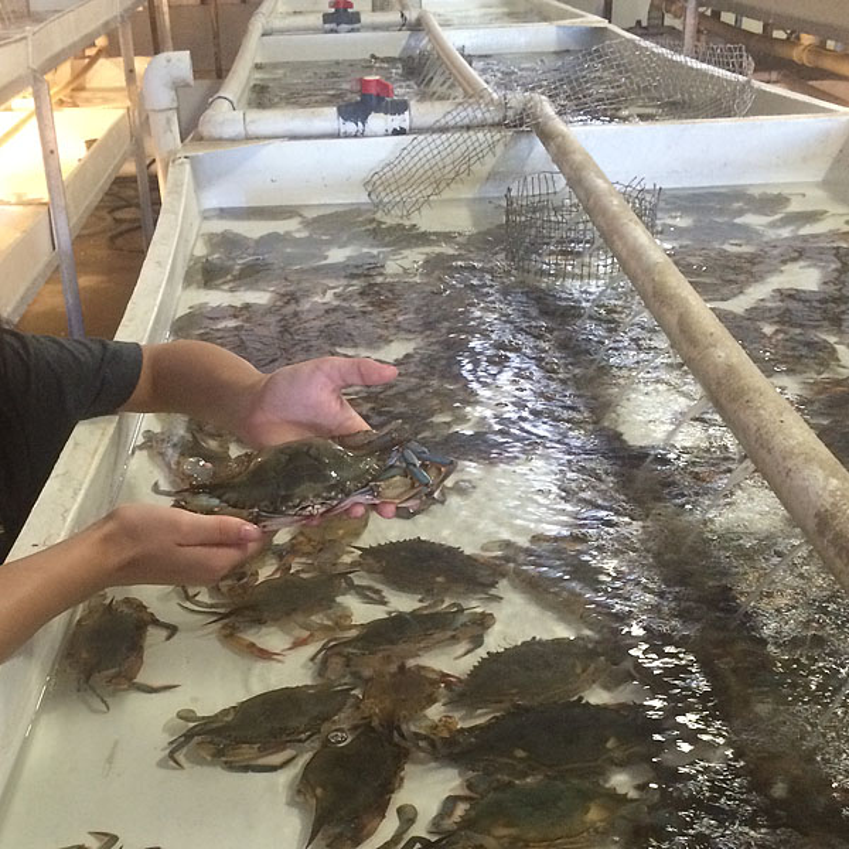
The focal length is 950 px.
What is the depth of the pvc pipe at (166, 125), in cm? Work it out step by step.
Edges: (189, 52), (161, 198)
Real size: about 26.0 cm
Size in the image = sqrt((189 - 161)^2 + (198 - 52)^2) = 149 px
Depth = focal length * real size / size in the image = 950 * 26.0 / 149 = 165.8 cm
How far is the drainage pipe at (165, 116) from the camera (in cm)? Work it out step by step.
Edges: (161, 52), (161, 199)
Real size: about 25.5 cm
Size in the image = 199 - 52 = 147 px
Depth = focal length * real size / size in the image = 950 * 25.5 / 147 = 164.8 cm
